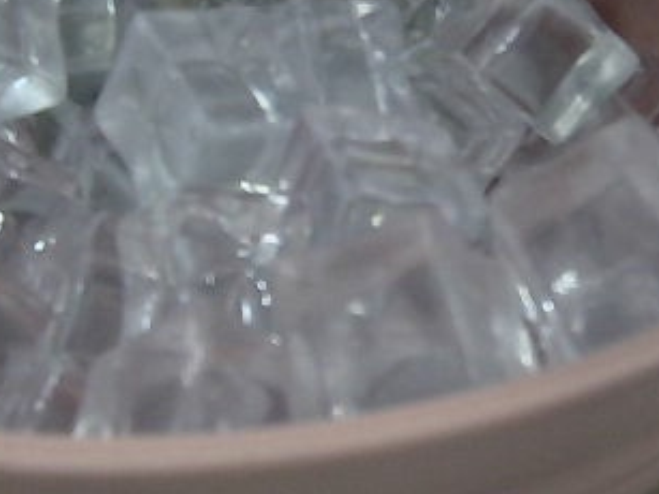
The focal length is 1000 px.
I need to know if the point at [625, 54] is closer than 16 in to the camera. -> yes
how far away is the point at [606, 419] from the camera in this shot
Tell me briefly. -> Close to 4.0 in.
From where this photo was taken, how far away is the point at [490, 200]? Tell me briefly. -> Maybe 6.5 in.
Let me know the depth of the point at [305, 452]. Tell me briefly. -> Looks like 3.6 in.
How far away from the viewer does the point at [576, 20] sit? Answer in a sentence. -> The camera is 7.6 in from the point at [576, 20].
